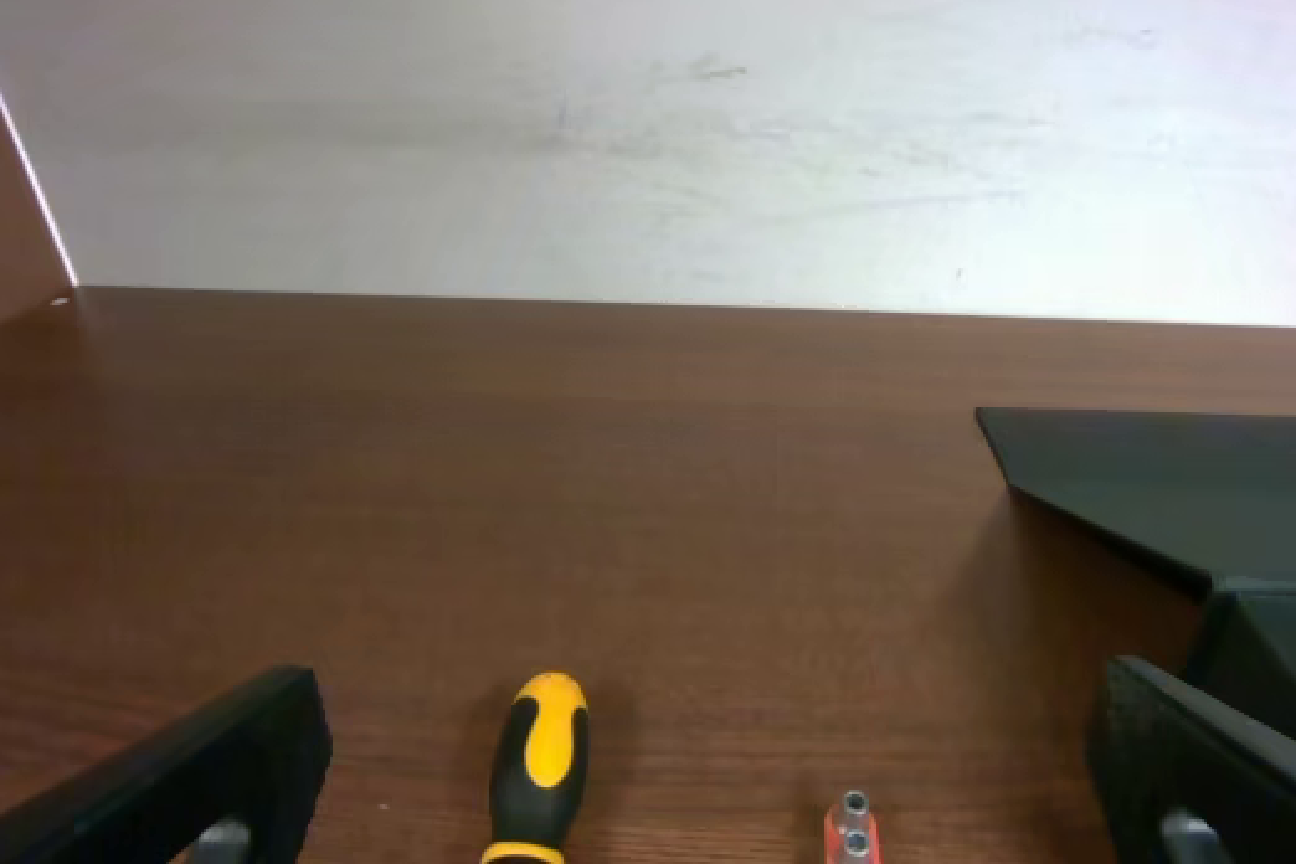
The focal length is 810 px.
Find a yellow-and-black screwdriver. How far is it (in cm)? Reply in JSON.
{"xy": [542, 753], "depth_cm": 24.8}
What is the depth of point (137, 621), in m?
0.335
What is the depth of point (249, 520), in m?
0.394
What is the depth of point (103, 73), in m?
0.567
